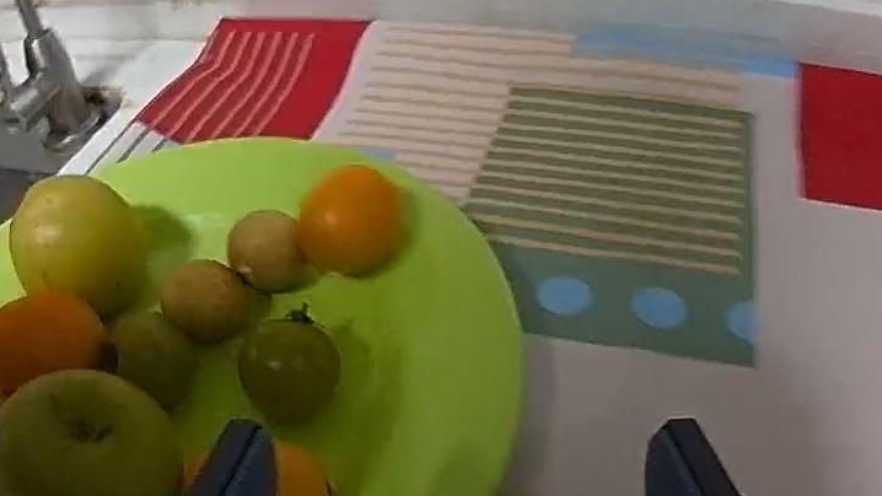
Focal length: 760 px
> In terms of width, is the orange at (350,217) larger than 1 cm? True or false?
True
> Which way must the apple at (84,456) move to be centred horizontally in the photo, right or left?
Right
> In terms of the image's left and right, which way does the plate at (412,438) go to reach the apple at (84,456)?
Left
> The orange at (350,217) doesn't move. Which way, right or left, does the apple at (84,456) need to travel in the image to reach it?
Right
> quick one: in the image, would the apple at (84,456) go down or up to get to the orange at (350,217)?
Up
